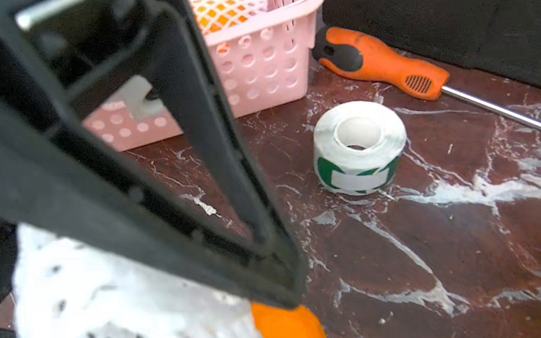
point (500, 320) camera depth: 19.6 cm
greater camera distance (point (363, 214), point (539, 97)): Point (539, 97)
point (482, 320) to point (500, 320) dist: 0.8 cm
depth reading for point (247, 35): 22.3 cm
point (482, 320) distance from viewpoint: 19.7 cm
